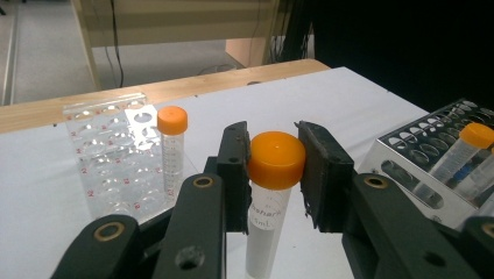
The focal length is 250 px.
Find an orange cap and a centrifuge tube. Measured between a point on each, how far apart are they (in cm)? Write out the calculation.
Orange cap: at (276, 162), depth ≈ 8.9 cm
Centrifuge tube: at (171, 114), depth ≈ 17.4 cm
Difference across the image ≈ 6.7 cm
Depth difference = 17.4 - 8.9 = 8.5 cm
Distance = √(difference across the image² + depth difference²) = √(6.7² + 8.5²) = 10.8 cm
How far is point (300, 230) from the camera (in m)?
0.256
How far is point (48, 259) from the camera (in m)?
0.203
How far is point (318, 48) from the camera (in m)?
1.480
